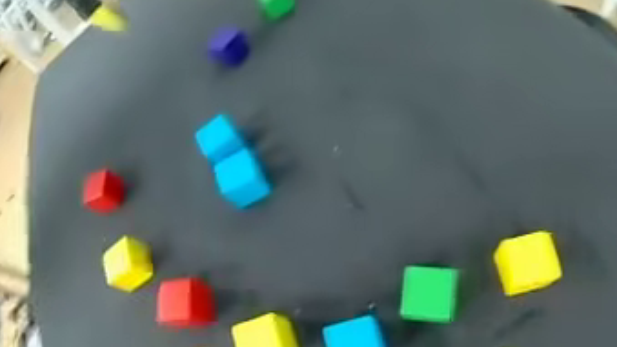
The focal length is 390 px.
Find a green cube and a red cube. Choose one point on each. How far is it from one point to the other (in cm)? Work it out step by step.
Green cube: pixel (426, 287), depth: about 22.5 cm
Red cube: pixel (184, 298), depth: about 25.1 cm
Difference in the image plane: about 16.7 cm
Depth difference = 25.1 - 22.5 = 2.6 cm
Total distance = sqrt(difference in the image plane^2 + depth difference^2) = sqrt(16.7^2 + 2.6^2) = 16.9 cm
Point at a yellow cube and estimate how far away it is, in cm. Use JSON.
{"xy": [528, 266], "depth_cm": 21.7}
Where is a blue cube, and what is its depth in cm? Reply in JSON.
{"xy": [354, 342], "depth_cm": 22.1}
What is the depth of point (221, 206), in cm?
30.8
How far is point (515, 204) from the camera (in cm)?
26.4
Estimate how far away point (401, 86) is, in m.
0.319
